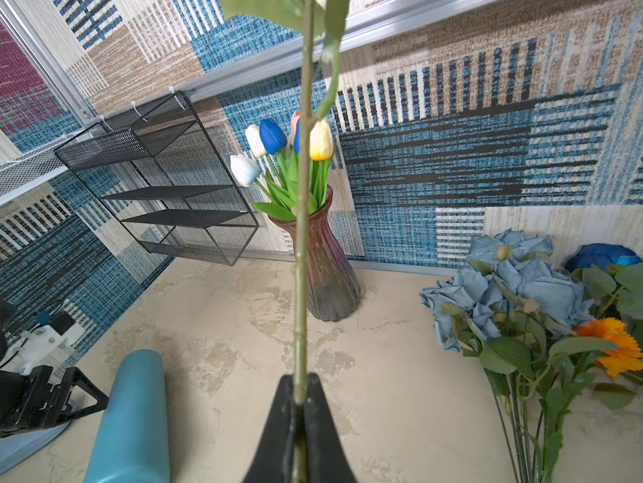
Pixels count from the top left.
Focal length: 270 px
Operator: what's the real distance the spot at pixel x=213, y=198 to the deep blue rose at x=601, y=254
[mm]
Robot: The distance is about 720 millimeters.
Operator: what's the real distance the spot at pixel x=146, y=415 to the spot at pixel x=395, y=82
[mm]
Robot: The distance is about 554 millimeters.
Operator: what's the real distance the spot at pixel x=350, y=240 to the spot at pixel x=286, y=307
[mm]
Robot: The distance is about 189 millimeters.
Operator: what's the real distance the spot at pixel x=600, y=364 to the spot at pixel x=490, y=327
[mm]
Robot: The distance is about 130 millimeters.
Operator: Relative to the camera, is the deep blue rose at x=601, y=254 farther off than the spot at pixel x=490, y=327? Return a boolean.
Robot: true
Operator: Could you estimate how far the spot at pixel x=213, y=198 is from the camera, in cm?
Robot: About 67.6 centimeters.
